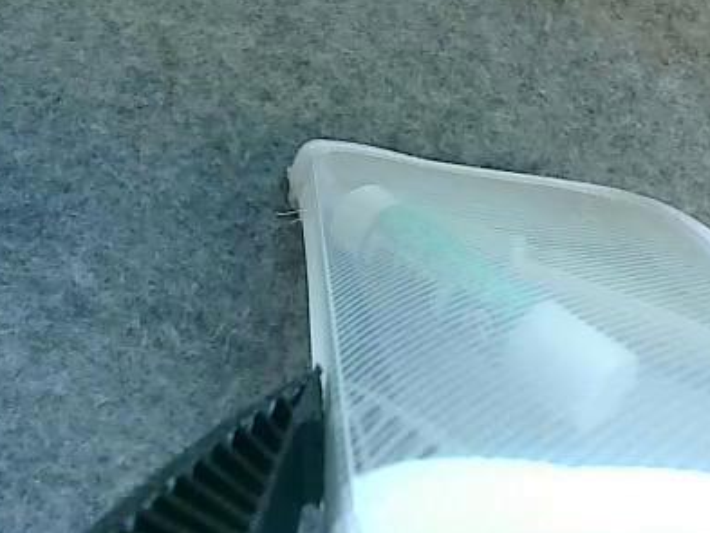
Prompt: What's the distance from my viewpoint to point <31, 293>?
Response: 24.8 centimetres

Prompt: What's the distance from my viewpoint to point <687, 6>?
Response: 38.9 centimetres

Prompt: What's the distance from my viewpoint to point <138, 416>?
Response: 24.4 centimetres

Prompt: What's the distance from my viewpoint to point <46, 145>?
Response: 26.7 centimetres

